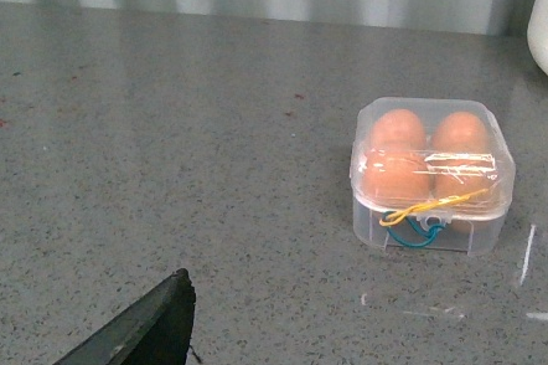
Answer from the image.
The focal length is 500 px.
What's the spacing between the jaw tips and the box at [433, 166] (mm)?

202

If I wanted my jaws lined up with the smooth brown egg at [397, 129], how far would I slide sideways (mm)? Count right as positive.

+24

how far in front of the tool tip is the smooth brown egg at [397, 129], along the approach
In mm, please.

227

